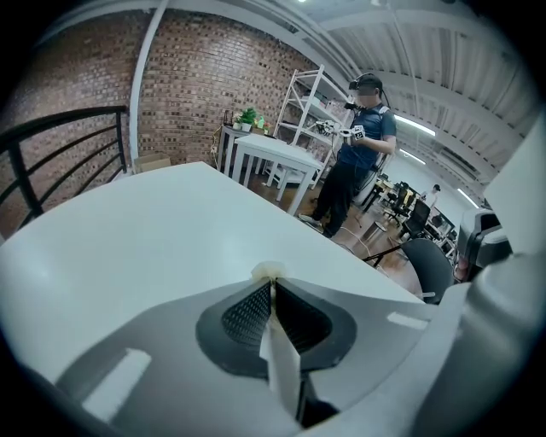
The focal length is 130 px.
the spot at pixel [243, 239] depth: 6.1 inches
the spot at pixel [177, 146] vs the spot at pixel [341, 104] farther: The spot at pixel [341, 104]
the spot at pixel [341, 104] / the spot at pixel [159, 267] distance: 138.2 inches
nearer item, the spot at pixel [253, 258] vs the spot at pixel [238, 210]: The spot at pixel [253, 258]
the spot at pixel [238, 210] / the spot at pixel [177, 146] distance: 82.6 inches
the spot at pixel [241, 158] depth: 31.3 inches
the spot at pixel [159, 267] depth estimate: 3.7 inches
